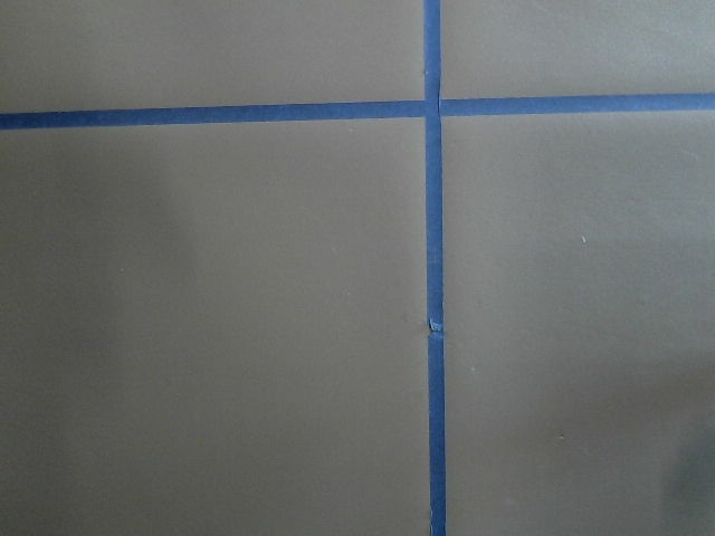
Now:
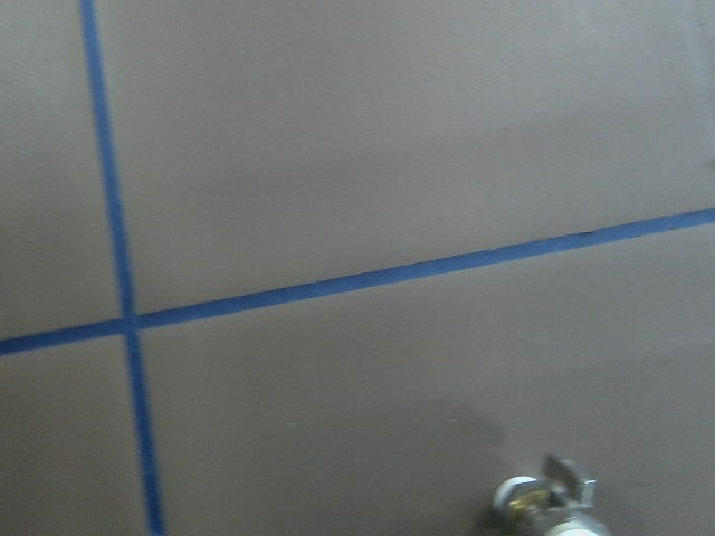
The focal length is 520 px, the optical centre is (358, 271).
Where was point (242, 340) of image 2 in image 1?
[545, 144]
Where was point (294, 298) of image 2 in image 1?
[608, 109]
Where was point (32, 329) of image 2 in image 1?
[331, 97]
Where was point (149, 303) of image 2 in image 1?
[453, 89]
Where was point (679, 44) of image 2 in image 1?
out of view
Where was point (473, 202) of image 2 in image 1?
out of view
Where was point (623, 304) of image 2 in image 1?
out of view
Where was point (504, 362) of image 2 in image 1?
out of view
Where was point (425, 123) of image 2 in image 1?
out of view
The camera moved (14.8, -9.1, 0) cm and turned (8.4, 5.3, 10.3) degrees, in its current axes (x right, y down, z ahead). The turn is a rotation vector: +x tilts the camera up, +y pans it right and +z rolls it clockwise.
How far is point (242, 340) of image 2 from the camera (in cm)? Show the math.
Same point in image 1: (545, 144)
Lens distortion: small
Without the rotation = (545, 144) rotated by (-8.4, -5.3, -10.3) degrees = (471, 199)
Shift in x = 471 - 242 = 229 px
Pixels from centre = 471 - 358 = 113 px
Depth = (focal length × move right - pixels from centre × move ahead) / shift = (520 × 14.8 - 113 × 0) / 229 = (7696 - 0) / 229 = 7696 / 229 = 33.6 cm
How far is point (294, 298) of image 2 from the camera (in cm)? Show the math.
Same point in image 1: (608, 109)
Lens distortion: small
Without the rotation = (608, 109) rotated by (-8.4, -5.3, -10.3) degrees = (520, 159)
Shift in x = 520 - 294 = 226 px
Pixels from centre = 520 - 358 = 162 px
Depth = (focal length × move right - pixels from centre × move ahead) / shift = (520 × 14.8 - 162 × 0) / 226 = (7696 - 0) / 226 = 7696 / 226 = 34.1 cm
